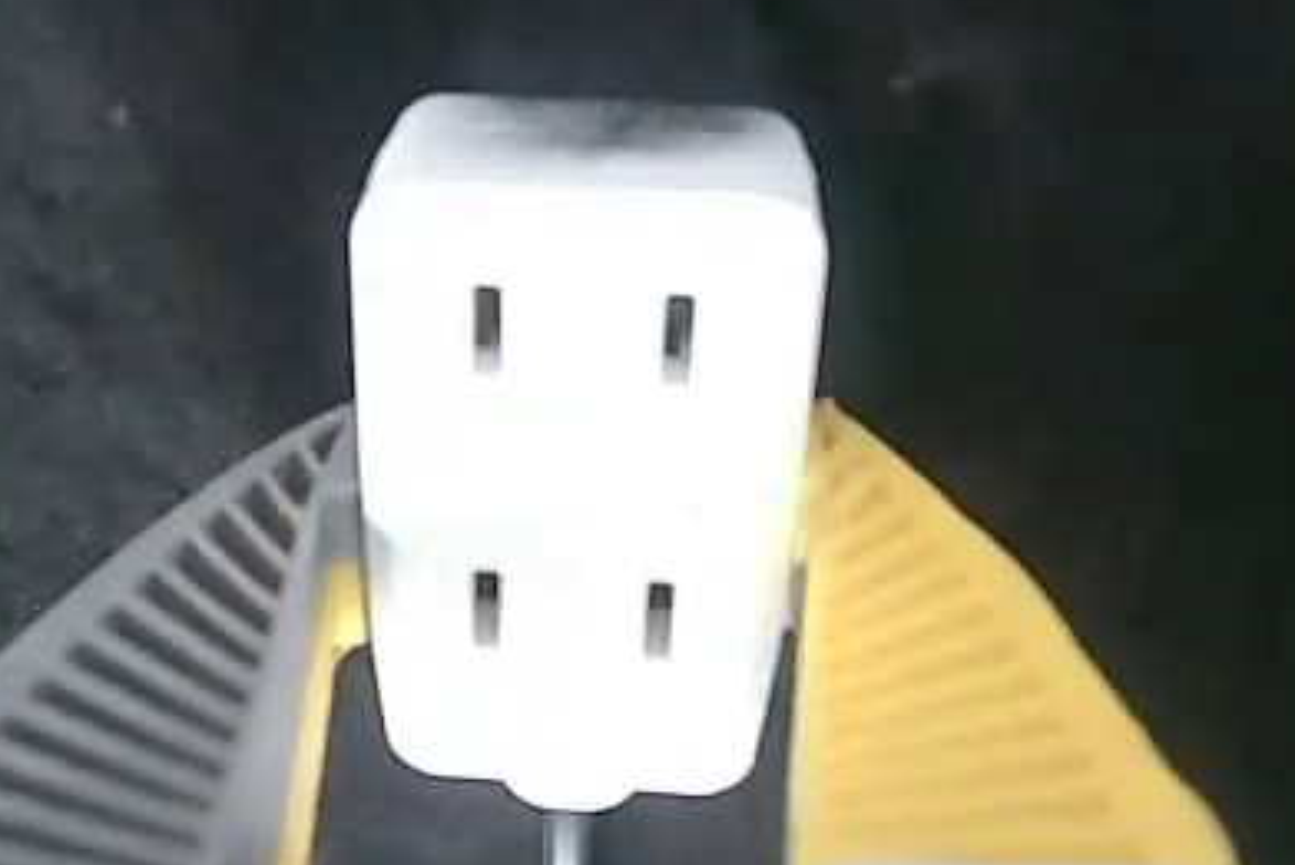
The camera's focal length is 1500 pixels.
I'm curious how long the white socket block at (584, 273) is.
0.051 m

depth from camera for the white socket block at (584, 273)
0.093 m

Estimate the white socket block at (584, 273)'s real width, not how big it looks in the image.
0.029 m

